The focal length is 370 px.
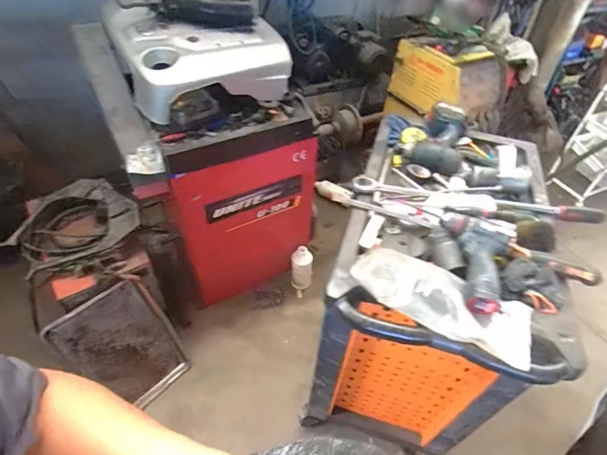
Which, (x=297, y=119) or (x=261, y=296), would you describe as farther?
(x=261, y=296)

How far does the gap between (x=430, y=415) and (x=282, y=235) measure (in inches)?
37.10

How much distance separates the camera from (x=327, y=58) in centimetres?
212.0

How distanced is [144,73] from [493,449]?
2009 mm

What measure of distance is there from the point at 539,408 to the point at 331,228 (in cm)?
134.3

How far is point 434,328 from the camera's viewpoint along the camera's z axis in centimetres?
64.5

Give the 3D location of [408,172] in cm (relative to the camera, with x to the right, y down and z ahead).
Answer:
(28.9, -15.1, 101.5)

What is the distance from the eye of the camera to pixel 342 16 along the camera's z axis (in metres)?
2.340

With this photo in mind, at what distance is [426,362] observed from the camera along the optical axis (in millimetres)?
916

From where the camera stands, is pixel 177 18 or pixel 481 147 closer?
pixel 481 147

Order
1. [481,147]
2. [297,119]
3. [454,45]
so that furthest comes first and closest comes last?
[454,45] → [297,119] → [481,147]

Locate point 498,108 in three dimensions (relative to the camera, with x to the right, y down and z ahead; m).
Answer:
(1.092, -0.666, 2.052)

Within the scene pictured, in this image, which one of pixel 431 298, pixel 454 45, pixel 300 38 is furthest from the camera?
pixel 300 38

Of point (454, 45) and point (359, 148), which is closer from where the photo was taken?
point (454, 45)

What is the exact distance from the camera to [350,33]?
2.357 metres

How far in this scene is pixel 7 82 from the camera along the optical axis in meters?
1.649

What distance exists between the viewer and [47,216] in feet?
4.654

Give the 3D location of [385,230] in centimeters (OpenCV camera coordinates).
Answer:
(18.7, 0.7, 83.7)

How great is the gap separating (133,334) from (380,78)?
2.061 metres

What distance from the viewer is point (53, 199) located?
1448mm

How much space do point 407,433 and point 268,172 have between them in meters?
1.029

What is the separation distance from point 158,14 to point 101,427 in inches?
50.43

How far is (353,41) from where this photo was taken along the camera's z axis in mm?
2209
